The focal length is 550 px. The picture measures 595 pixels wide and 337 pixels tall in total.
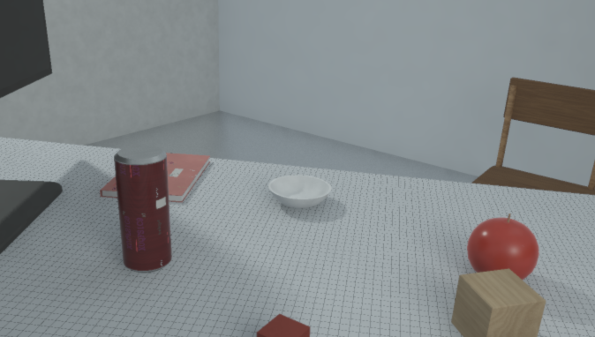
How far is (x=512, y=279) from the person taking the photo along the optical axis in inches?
20.50

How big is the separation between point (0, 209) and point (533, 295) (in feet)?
2.125

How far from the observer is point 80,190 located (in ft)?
2.686

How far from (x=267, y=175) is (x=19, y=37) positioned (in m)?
0.420

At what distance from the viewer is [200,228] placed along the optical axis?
0.722 m

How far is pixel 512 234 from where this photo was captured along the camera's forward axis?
1.928 feet

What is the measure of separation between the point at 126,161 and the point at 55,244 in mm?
181

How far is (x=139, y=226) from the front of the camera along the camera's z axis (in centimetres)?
59.1

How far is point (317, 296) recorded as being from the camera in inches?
22.94

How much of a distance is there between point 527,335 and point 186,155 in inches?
24.67

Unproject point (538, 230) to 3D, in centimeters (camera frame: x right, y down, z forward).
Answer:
(33.5, 8.7, 75.1)

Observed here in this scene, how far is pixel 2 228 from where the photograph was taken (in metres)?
0.680

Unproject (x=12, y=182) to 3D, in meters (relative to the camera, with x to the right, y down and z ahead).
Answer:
(-0.410, 0.020, 0.814)

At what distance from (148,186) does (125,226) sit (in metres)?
0.055

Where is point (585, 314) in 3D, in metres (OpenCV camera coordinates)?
(0.306, 0.155, 0.567)

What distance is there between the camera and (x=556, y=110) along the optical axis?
2185 mm

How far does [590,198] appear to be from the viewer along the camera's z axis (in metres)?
0.867
